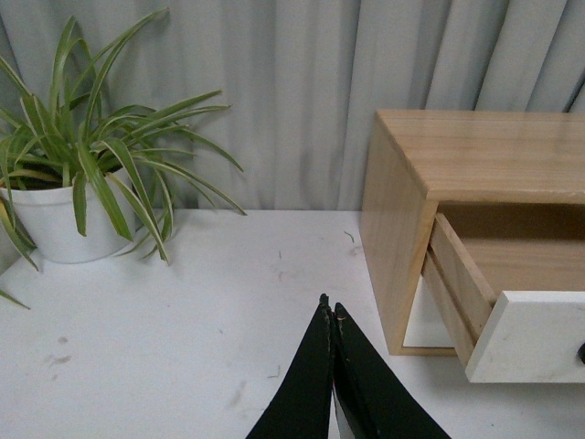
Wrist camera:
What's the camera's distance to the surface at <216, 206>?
68.5 centimetres
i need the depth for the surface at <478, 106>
56.5 centimetres
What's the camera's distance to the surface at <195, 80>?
55.4 centimetres
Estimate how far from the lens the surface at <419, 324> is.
38.5 centimetres
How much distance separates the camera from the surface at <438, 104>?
55.9 centimetres
